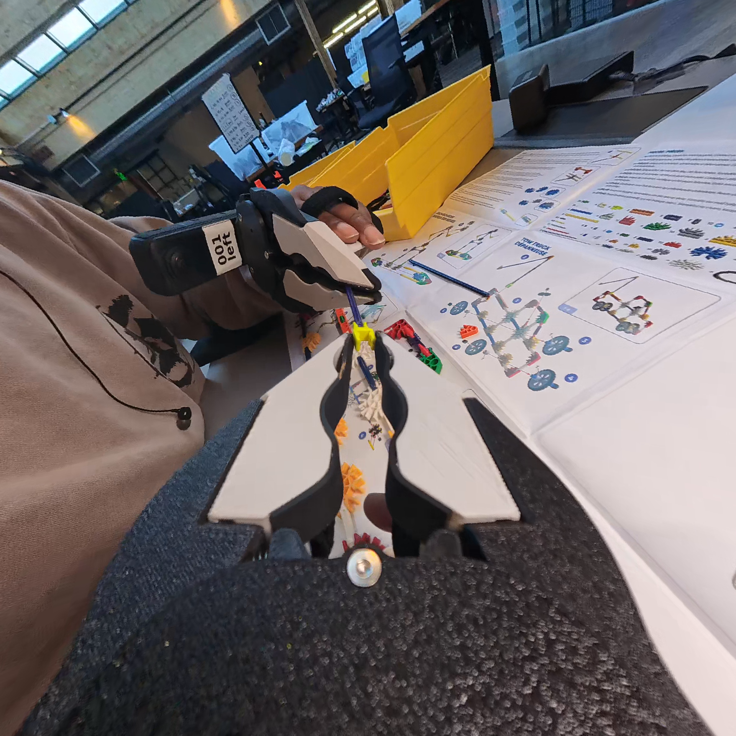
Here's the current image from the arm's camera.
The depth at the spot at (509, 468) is 7 centimeters.
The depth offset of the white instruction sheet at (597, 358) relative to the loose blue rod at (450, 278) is -13 centimeters.
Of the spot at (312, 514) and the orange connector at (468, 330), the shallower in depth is the spot at (312, 514).
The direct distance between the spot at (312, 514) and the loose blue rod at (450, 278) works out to 30 centimeters.
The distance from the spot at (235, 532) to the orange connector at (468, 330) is 24 centimeters.
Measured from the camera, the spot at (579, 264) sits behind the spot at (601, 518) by 11 centimeters.
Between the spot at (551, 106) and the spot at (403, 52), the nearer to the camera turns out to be the spot at (551, 106).
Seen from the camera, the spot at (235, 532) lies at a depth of 6 centimeters.
